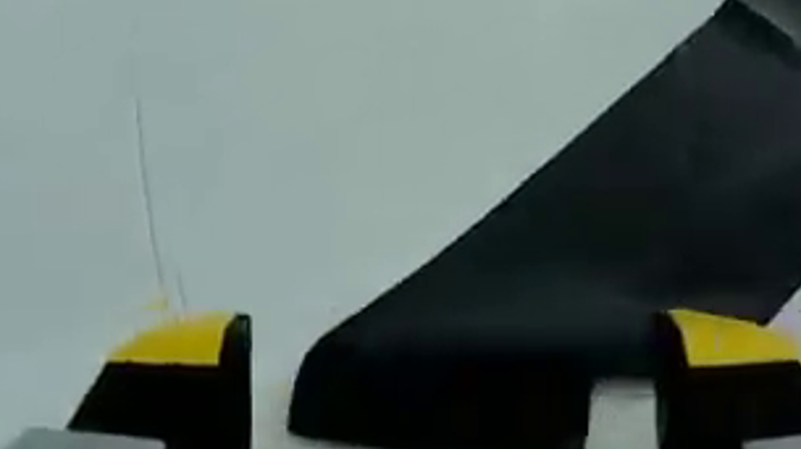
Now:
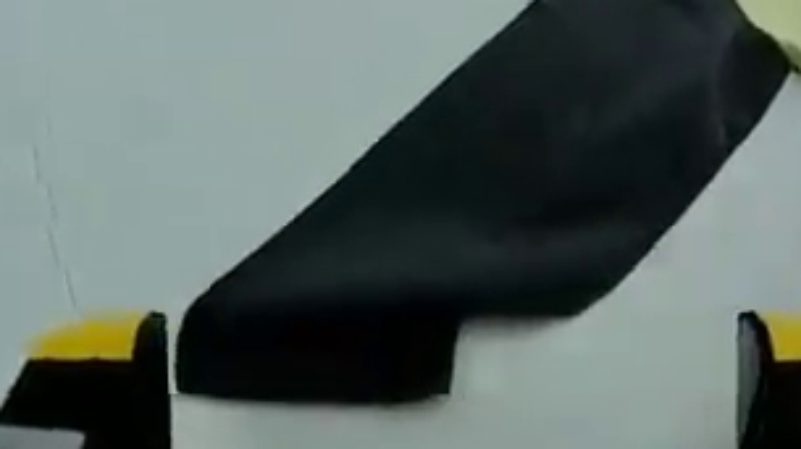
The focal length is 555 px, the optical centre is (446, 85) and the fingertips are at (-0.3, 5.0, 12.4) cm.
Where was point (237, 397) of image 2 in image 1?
[360, 443]
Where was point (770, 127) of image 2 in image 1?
out of view
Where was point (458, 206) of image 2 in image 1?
[596, 261]
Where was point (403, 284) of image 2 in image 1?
[541, 339]
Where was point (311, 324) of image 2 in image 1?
[445, 372]
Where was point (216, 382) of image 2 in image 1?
[338, 425]
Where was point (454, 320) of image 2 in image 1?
[588, 378]
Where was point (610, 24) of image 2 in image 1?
[741, 85]
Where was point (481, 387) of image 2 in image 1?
out of view
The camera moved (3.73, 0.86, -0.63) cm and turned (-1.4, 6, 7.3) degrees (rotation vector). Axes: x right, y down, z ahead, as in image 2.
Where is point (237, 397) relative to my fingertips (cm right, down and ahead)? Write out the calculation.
In image 1: (360, 443)
Lens distortion: too large to triangulate
Depth ≈ 14.1 cm
Right of the camera ≈ -6.4 cm
Down from the camera ≈ 9.5 cm
From the fingertips = (right, down, depth) - fingertips = (-6.4, 9.5, 14.1) - (-0.3, 5.0, 12.4) = (-6.1, 4.5, 1.7) cm
Would closing now pinch that exact spot? no
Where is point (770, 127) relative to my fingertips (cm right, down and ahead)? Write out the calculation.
In image 1: out of view, so can't triangulate
Depth ≈ 23.7 cm
Right of the camera ≈ 15.8 cm
Down from the camera ≈ 2.0 cm
From the fingertips = (right, down, depth) - fingertips = (15.8, 2.0, 23.7) - (-0.3, 5.0, 12.4) = (16.1, -3.0, 11.3) cm
Would closing now pinch that exact spot? no
